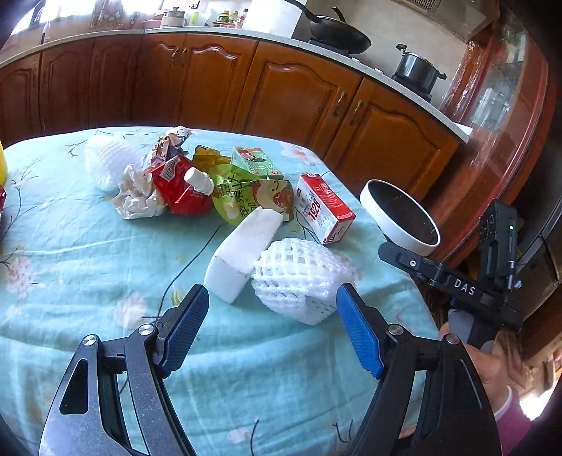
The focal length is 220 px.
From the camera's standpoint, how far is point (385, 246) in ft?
0.59

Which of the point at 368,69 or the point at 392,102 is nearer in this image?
the point at 368,69

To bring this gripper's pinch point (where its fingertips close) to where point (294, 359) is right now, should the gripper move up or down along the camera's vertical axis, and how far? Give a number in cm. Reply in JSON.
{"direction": "down", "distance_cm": 6.8}

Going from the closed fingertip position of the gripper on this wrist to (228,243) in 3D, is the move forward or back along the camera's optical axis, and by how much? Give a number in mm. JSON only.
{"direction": "forward", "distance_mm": 26}

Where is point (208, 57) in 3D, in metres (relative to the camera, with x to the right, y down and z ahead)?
(-0.300, -0.837, 0.768)

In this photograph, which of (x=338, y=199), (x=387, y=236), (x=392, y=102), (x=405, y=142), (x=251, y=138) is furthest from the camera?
(x=405, y=142)

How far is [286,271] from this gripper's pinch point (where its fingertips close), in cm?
1.9

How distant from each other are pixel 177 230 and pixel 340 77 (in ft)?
2.61

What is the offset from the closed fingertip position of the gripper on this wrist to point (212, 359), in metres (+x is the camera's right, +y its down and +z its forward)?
(-0.042, 0.059, 0.002)

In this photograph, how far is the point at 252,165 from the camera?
282 mm

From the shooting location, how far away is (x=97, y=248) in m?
0.16

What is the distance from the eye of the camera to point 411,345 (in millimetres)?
61

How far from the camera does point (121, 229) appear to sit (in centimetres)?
18.4

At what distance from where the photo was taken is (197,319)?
0.10 m

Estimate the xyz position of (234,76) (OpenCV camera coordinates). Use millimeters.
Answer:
(-163, -697, 790)

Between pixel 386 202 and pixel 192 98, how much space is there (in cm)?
104.3

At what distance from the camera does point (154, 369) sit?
5.5 centimetres

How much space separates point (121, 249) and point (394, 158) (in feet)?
2.90

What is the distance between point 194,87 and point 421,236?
1163 millimetres

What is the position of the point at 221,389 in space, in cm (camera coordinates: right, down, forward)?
(-3.4, 11.1, 11.9)

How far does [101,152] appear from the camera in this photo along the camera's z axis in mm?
176

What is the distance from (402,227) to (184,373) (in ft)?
1.77

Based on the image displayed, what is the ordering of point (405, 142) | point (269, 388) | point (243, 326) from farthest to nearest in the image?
point (405, 142)
point (243, 326)
point (269, 388)

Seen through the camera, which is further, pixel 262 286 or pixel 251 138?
pixel 251 138

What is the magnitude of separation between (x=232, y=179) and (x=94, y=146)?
0.18m

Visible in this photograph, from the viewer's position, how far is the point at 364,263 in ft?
0.84

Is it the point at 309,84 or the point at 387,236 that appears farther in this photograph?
the point at 309,84
